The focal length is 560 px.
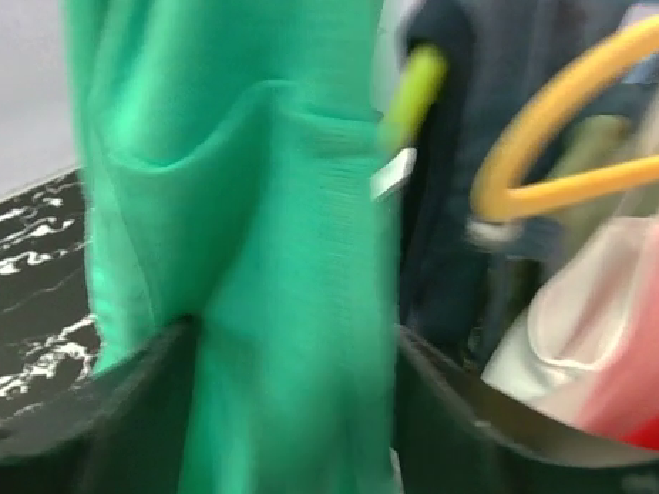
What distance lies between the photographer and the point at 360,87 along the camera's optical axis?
10.1cm

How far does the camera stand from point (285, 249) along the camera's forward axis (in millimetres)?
114

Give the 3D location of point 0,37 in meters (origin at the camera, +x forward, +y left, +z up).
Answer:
(0.599, 0.366, 0.233)

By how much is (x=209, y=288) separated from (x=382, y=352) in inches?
1.72

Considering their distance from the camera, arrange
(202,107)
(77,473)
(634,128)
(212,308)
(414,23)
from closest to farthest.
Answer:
1. (77,473)
2. (202,107)
3. (212,308)
4. (414,23)
5. (634,128)

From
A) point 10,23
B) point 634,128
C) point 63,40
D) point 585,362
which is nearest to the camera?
point 634,128

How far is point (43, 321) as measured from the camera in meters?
0.544

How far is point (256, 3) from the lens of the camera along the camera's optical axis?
102mm

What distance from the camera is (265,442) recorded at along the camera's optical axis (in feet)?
0.398

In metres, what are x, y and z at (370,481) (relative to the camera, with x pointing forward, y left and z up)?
(0.126, -0.009, -0.054)

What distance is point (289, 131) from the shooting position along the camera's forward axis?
107mm

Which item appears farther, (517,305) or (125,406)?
(517,305)

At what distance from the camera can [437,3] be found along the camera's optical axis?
7.65 inches

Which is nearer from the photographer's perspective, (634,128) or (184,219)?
(184,219)

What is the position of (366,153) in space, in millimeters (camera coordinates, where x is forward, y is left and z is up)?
(103, -7, 17)

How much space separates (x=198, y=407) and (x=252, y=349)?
0.028 metres

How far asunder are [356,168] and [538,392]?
23.3 cm

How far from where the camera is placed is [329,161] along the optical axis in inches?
4.14

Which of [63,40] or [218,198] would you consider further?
[63,40]

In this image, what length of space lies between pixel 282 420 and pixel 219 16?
0.270ft

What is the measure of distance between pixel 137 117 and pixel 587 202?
0.200m

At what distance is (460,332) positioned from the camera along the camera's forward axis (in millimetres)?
356
